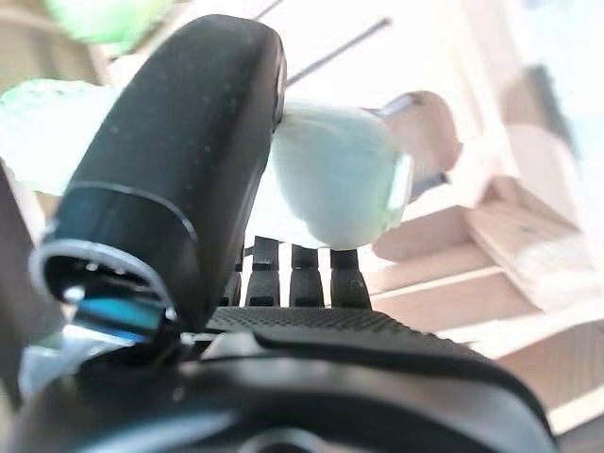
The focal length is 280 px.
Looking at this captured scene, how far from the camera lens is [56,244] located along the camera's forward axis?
47 mm

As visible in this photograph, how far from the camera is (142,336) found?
52mm

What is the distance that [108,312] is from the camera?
0.052 meters

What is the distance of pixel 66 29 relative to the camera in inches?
12.50
